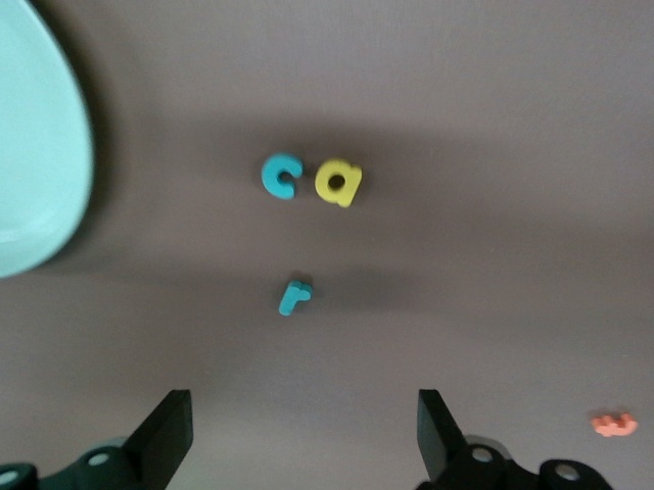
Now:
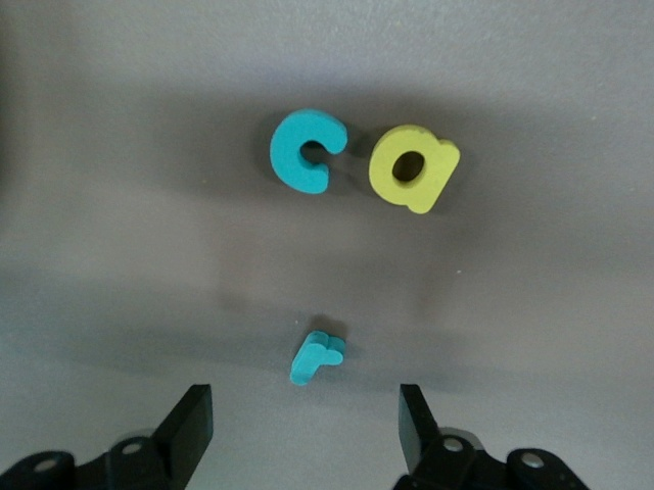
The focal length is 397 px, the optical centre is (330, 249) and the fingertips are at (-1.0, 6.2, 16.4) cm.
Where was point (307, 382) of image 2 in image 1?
[290, 312]
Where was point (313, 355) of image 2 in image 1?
[292, 294]
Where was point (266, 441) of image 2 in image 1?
[264, 358]
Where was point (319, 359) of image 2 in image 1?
[296, 297]
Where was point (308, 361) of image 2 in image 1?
[290, 299]
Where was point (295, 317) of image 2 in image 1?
[280, 272]
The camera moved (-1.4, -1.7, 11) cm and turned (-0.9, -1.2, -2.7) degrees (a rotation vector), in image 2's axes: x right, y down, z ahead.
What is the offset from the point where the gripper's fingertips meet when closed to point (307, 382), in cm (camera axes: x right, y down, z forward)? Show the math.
Match in image 1: (290, 312)
Lens distortion: small
Corrected for the turn = (290, 312) rotated by (0.9, 1.2, 2.7) degrees = (296, 304)
Shift in y = 304 - 382 = -78 px
Pixels from centre = 304 - 249 = 55 px
Depth = (focal length * move down - pixels from centre * move ahead) / shift = (397 * (-1.7) - 55 * 11) / (-78) = (-674.9 - 605) / (-78) = -1279.9 / (-78) = 16.4 cm
Right of the camera = (x - centre x) * depth / focal length = (307 - 330) * 16.4 / 397 = -1.0 cm
Down from the camera = (y - centre y) * depth / focal length = (382 - 249) * 16.4 / 397 = 5.5 cm
Offset = (right, down, depth) - fingertips = (-1.0, 5.5, 16.4) - (-1.0, 6.2, 16.4) = (0.0, -0.7, 0.0) cm
Between the fingers? yes
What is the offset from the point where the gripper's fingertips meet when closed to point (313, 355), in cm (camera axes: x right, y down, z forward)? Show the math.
Match in image 1: (292, 294)
Lens distortion: small
Corrected for the turn = (292, 294) rotated by (0.9, 1.2, 2.7) degrees = (299, 286)
Shift in y = 286 - 355 = -69 px
Pixels from centre = 286 - 249 = 37 px
Depth = (focal length * move down - pixels from centre * move ahead) / shift = (397 * (-1.7) - 37 * 11) / (-69) = (-674.9 - 407) / (-69) = -1081.9 / (-69) = 15.7 cm
Right of the camera = (x - centre x) * depth / focal length = (313 - 330) * 15.7 / 397 = -0.7 cm
Down from the camera = (y - centre y) * depth / focal length = (355 - 249) * 15.7 / 397 = 4.2 cm
Offset = (right, down, depth) - fingertips = (-0.7, 4.2, 15.7) - (-1.0, 6.2, 16.4) = (0.3, -2.0, -0.7) cm
Between the fingers? no
